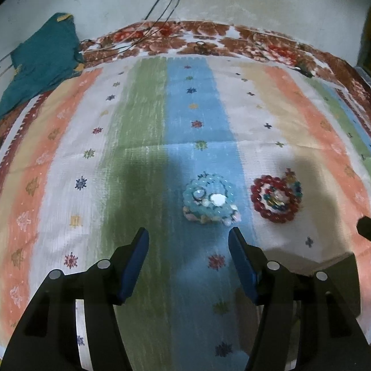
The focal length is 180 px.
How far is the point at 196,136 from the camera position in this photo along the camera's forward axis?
0.283 m

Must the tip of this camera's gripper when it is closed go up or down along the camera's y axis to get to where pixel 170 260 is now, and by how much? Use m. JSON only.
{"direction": "down", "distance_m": 0.049}

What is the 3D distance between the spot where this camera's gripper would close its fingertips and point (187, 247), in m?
0.077

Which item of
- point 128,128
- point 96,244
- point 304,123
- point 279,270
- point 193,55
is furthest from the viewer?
point 193,55

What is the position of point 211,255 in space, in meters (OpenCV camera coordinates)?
(0.030, 0.082, 0.193)

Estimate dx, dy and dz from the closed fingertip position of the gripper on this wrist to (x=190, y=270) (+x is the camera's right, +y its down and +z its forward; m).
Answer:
(0.004, 0.060, 0.053)

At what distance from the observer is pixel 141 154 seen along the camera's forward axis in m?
0.264

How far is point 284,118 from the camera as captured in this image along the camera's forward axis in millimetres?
318

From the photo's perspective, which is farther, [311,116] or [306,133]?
[311,116]

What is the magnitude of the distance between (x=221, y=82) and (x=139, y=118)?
227mm

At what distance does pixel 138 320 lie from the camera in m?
0.150

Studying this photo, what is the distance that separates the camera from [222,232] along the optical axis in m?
0.208

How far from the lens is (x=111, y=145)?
0.273 meters

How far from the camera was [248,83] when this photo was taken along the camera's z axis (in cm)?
38.1

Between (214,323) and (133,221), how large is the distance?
0.159 metres

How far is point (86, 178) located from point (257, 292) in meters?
0.263

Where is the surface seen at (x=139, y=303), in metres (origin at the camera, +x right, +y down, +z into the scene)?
(-0.053, 0.133, 0.161)

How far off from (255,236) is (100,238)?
0.199 meters

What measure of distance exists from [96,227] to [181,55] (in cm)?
55.6

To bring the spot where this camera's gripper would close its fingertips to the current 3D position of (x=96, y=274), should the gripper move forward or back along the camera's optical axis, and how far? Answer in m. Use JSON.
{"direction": "back", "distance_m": 0.064}

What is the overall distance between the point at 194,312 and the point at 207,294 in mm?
26

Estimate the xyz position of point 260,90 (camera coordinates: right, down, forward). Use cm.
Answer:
(18.9, -24.0, 36.8)

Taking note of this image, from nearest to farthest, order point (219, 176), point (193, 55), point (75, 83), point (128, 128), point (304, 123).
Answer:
point (219, 176), point (128, 128), point (304, 123), point (75, 83), point (193, 55)

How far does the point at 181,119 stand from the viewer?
30.6cm

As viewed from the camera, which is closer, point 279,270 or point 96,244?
point 279,270

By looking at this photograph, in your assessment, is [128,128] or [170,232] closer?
[170,232]

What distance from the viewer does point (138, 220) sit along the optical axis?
8.40 inches
